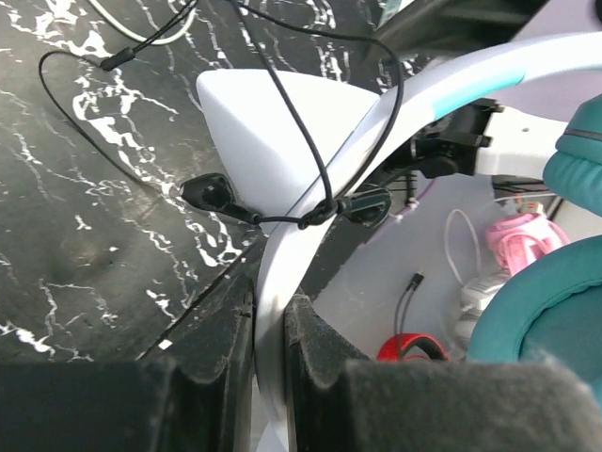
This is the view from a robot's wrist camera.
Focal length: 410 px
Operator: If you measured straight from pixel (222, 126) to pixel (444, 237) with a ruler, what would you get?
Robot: 0.653 metres
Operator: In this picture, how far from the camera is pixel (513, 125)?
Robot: 0.451 metres
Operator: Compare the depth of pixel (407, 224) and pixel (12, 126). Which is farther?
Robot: pixel (407, 224)
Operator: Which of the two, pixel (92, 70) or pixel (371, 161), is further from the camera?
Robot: pixel (92, 70)
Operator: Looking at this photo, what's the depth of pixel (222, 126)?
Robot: 0.113 metres
